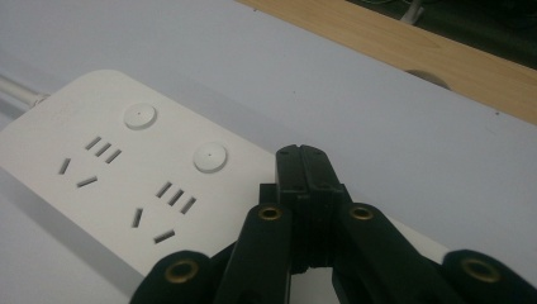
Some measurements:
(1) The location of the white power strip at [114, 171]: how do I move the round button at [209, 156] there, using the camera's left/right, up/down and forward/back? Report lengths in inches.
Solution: 1.5 inches left / 0.2 inches down / 0.2 inches back
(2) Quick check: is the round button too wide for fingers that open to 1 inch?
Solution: no
